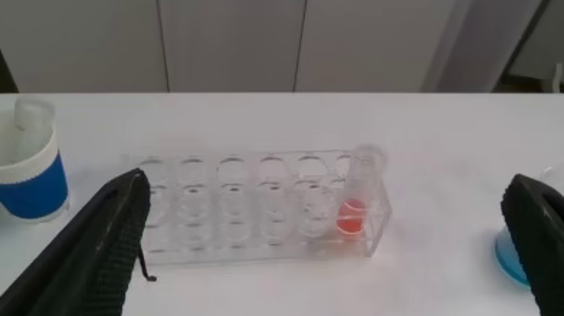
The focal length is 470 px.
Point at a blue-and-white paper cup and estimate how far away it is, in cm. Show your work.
Location: (7, 140)
Opposite edges: (0, 113), (49, 219)
Size in the image = √((49 − 0)² + (219 − 113)²) = 117 px
True size ≈ 10.5 cm
Distance = focal length × true size ÷ size in the image = 470 × 10.5 ÷ 117 = 42.2 cm
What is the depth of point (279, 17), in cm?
129.5
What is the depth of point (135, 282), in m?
0.421
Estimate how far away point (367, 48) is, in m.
1.244
